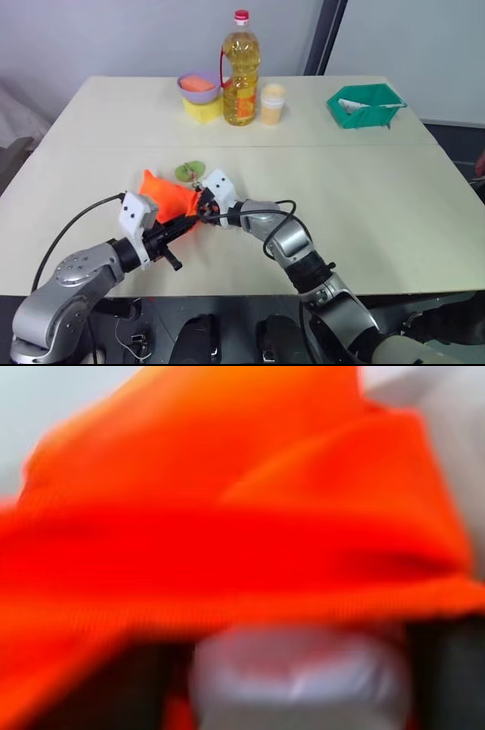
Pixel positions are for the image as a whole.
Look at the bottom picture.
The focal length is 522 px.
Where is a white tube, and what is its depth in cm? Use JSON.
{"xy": [299, 693], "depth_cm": 7.1}
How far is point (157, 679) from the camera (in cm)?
7.2
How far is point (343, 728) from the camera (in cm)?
7.6
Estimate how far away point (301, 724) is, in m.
0.075
